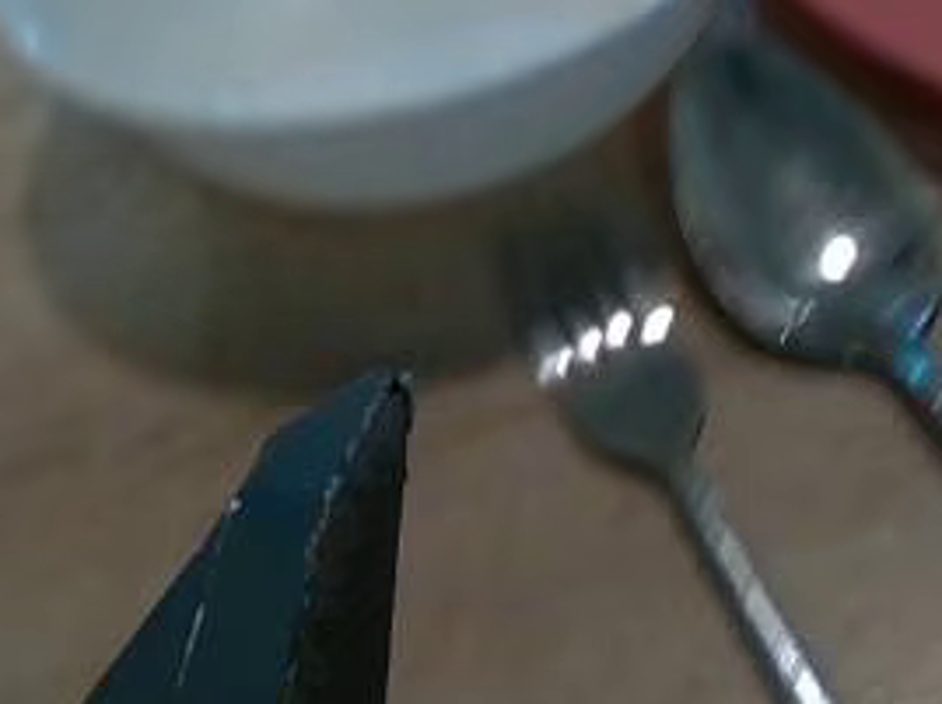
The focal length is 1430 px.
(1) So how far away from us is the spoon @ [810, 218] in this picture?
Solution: Maybe 24.2 centimeters.
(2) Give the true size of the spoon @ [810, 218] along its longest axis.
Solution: close to 6.8 centimeters
